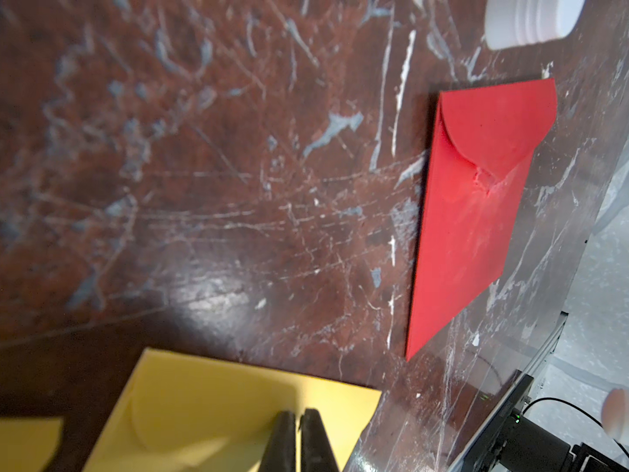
If someone wrongly assumed the yellow envelope seen at (x=173, y=462) and the red envelope seen at (x=492, y=122) were equally far from the camera, would they underestimate or overestimate how big the red envelope seen at (x=492, y=122) is compared with the yellow envelope seen at (x=173, y=462)? Answer in JSON.
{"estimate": "underestimate"}
If a tag for the gripper must sit beside it facing the red envelope seen at (x=492, y=122), should it go on the gripper's right or left side? Answer in JSON.
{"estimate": "right"}
Which of the two gets the larger horizontal pixel coordinate, the white cap seen at (x=521, y=22) or the yellow envelope seen at (x=173, y=462)? Answer in JSON.
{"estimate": "the white cap"}
If you push the red envelope seen at (x=492, y=122) sideways from its left side, as seen from the camera, does it move toward the gripper or away from the gripper? Answer in JSON.
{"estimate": "away from the gripper"}
Suppose someone at the camera is told the yellow envelope seen at (x=173, y=462) is rightward of the white cap seen at (x=521, y=22). Were they told the truth? Answer in JSON.
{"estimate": "no"}
If the image is read out row by row starting from the top, is the white cap seen at (x=521, y=22) reached after the red envelope seen at (x=492, y=122)? Answer in JSON.
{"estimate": "no"}
